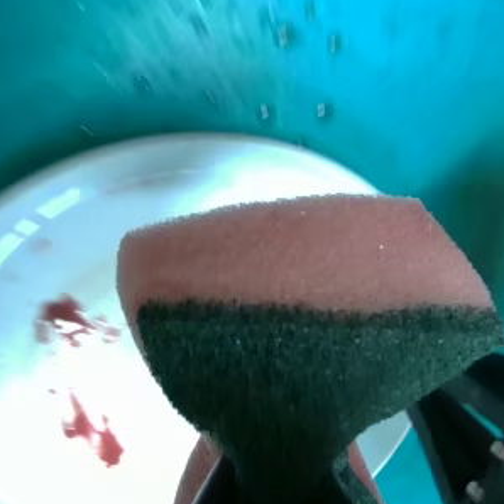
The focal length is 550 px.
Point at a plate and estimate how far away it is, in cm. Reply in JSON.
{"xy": [38, 440], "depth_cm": 19.8}
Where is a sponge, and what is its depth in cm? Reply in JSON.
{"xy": [308, 306], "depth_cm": 7.4}
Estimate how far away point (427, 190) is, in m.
0.208
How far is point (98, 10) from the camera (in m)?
0.148
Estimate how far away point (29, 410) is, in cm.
19.1
